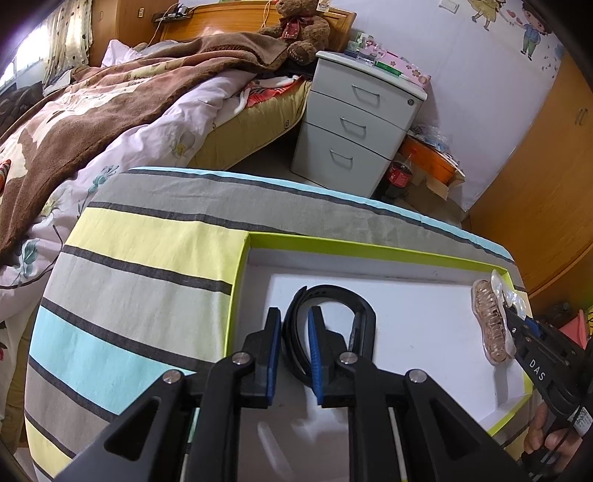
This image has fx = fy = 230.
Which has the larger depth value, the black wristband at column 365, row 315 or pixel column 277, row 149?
pixel column 277, row 149
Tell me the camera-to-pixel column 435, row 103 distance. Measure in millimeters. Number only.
796
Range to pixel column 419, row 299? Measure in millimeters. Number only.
163
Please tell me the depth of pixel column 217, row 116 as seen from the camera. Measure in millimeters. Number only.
474
